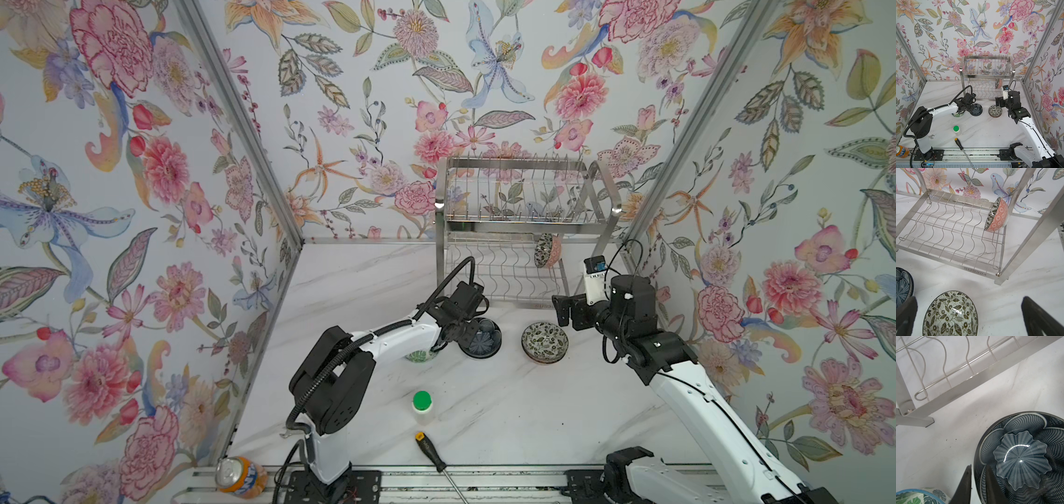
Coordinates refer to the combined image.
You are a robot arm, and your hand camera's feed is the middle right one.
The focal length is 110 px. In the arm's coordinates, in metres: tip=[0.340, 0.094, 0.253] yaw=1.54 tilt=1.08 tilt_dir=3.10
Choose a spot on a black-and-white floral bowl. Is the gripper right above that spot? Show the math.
Black-and-white floral bowl: at (950, 317)
Going straight down, the gripper lands at: (965, 314)
Offset right in the picture ≈ -0.039 m
Offset up in the picture ≈ -0.005 m
Picture right, in the arm's axes = (cos(yaw), sin(yaw)) = (cos(1.54), sin(1.54)) = (0.031, 1.000)
Picture up, in the arm's axes = (-sin(yaw), cos(yaw)) = (-1.000, 0.031)
Move = offset right × picture right + offset up × picture up = -0.039 × (0.031, 1.000) + (-0.005) × (-1.000, 0.031) = (0.004, -0.039) m
New position = tip + move = (0.340, 0.094) + (0.004, -0.039) = (0.344, 0.055) m
Distance to move = √(0.004² + (-0.039)²) = 0.039 m
Lined up (within 0.02 m)? 0.039 ≥ 0.02, so no
